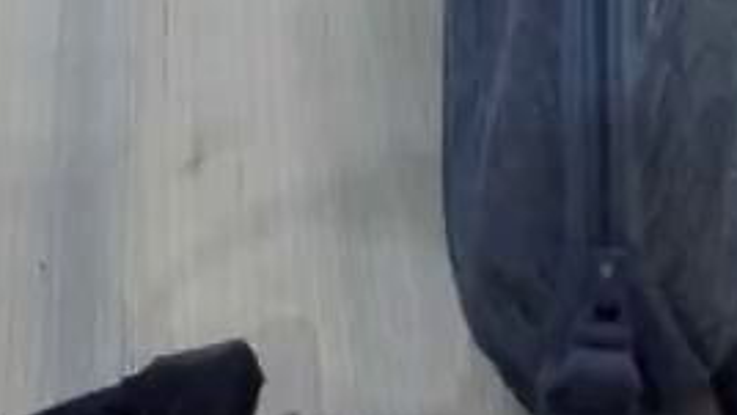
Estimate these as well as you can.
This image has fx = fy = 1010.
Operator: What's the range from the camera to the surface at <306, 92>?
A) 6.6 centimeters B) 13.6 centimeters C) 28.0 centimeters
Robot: C)
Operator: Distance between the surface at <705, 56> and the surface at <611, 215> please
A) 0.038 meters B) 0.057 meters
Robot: A)
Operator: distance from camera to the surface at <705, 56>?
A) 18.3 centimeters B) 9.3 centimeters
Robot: A)
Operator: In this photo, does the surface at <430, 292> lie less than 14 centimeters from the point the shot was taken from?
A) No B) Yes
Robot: A)
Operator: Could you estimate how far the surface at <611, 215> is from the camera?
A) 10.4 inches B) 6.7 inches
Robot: B)
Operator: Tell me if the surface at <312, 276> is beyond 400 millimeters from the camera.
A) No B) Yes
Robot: A)
